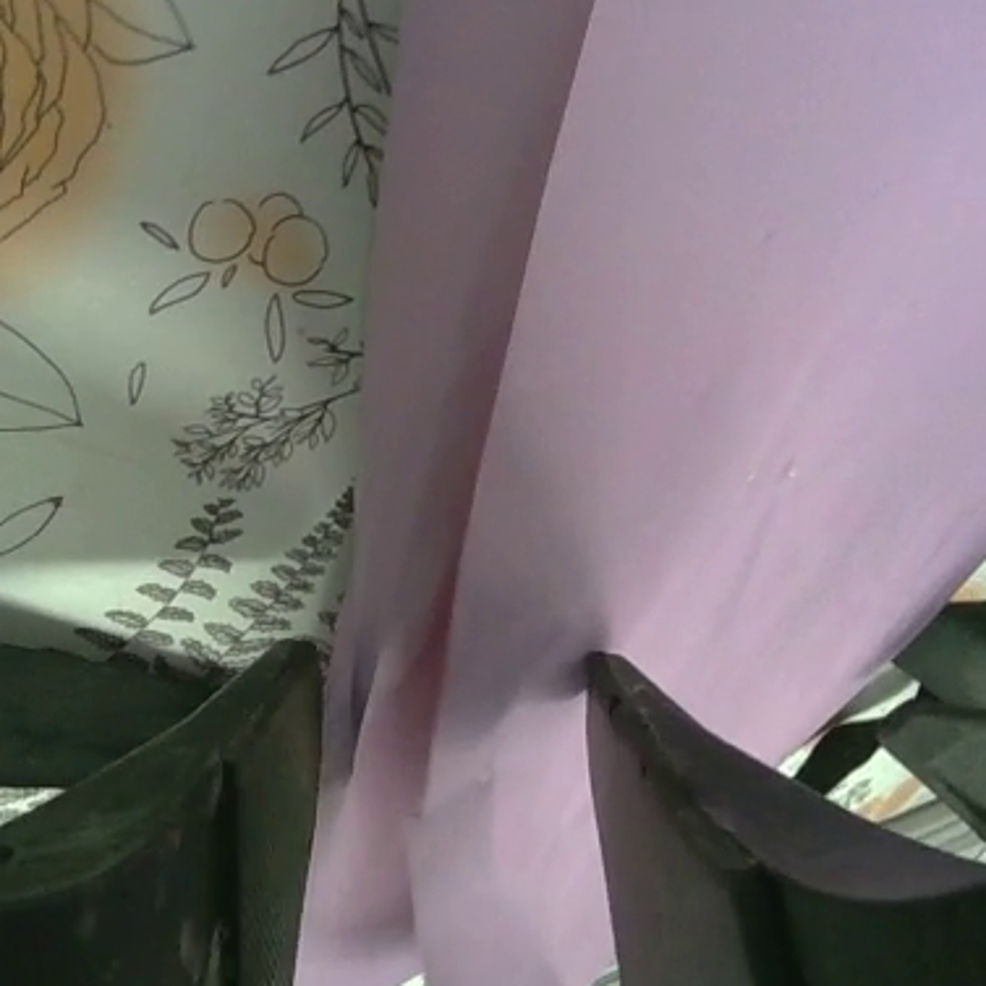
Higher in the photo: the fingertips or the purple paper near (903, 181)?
the purple paper near (903, 181)
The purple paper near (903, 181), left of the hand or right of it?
right
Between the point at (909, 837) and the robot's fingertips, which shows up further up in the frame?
the robot's fingertips
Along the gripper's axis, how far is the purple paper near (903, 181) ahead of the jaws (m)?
approx. 0.062 m
